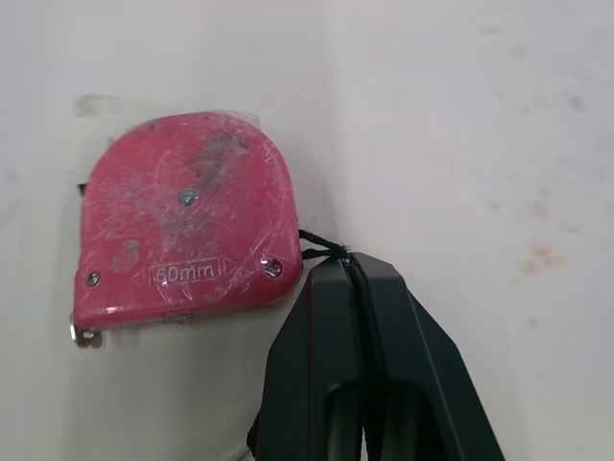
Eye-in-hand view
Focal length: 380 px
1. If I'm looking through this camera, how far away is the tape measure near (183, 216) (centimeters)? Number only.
9.0
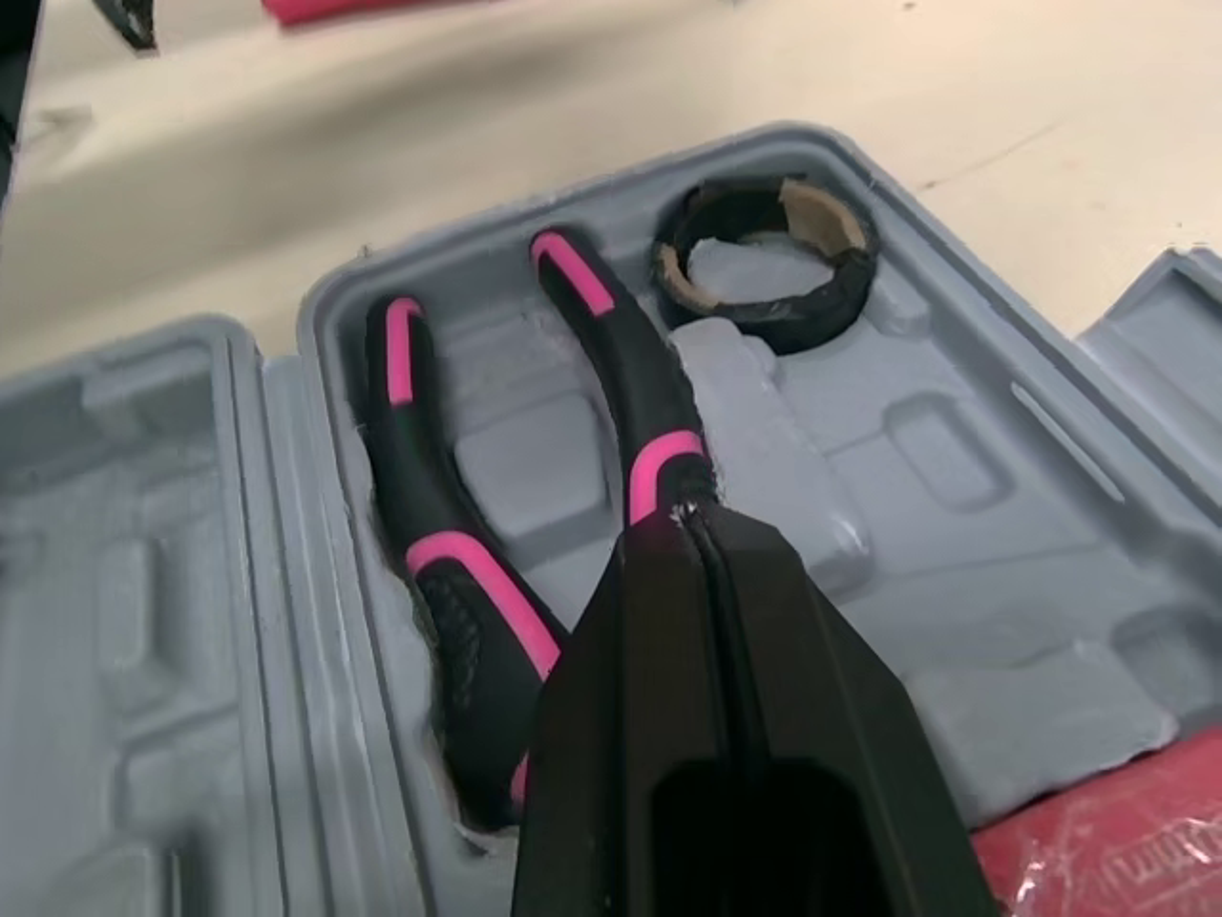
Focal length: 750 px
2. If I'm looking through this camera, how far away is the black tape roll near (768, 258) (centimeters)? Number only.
14.7
